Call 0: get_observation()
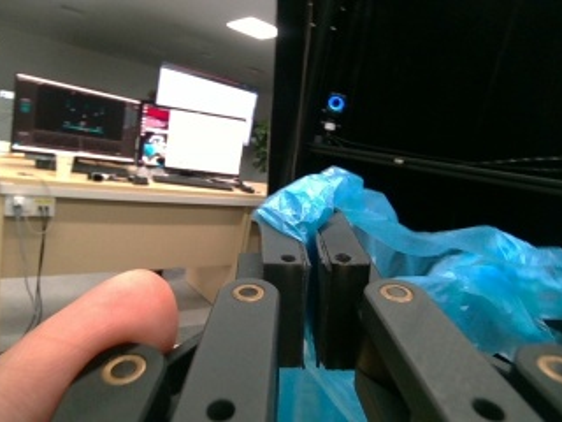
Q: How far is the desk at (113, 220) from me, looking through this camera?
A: roughly 1.70 m
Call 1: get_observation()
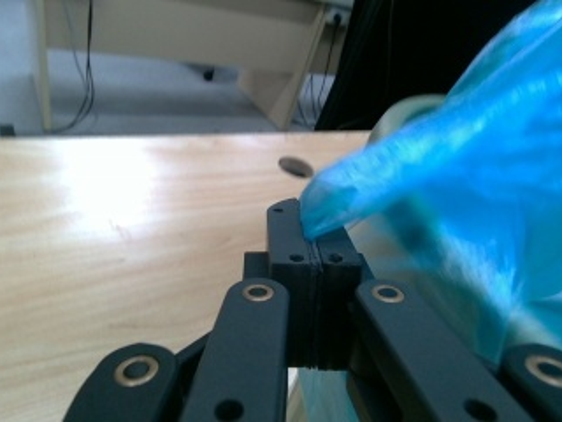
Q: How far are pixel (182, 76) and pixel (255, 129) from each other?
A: roughly 0.67 m
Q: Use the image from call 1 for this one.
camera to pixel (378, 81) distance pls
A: roughly 1.54 m
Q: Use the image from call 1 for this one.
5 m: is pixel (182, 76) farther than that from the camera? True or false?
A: false
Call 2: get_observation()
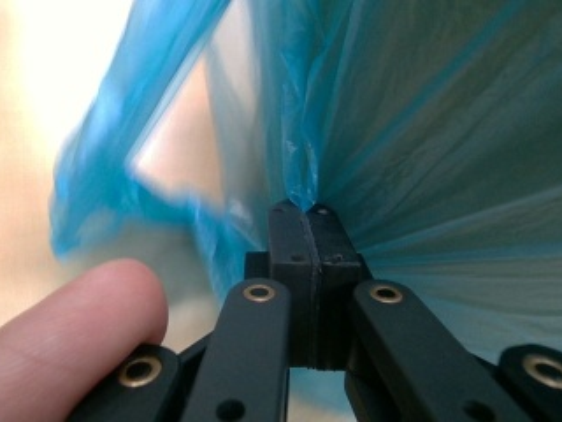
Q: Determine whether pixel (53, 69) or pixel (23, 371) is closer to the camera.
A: pixel (23, 371)
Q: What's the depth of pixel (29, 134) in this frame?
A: roughly 0.16 m
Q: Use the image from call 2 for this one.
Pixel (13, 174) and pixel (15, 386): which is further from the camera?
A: pixel (13, 174)
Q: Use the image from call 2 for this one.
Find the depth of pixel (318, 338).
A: roughly 0.08 m
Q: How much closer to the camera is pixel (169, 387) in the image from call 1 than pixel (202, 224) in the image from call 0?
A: 1.97 m
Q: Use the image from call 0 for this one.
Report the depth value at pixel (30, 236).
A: roughly 1.49 m
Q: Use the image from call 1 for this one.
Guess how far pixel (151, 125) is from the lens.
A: roughly 1.82 m
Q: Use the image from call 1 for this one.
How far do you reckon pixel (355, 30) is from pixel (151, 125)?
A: roughly 1.01 m
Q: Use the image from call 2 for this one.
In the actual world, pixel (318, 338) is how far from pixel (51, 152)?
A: roughly 0.14 m
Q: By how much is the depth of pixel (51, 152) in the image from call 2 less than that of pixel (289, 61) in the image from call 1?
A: 1.76 m
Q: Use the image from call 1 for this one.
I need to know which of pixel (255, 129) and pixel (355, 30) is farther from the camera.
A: pixel (255, 129)
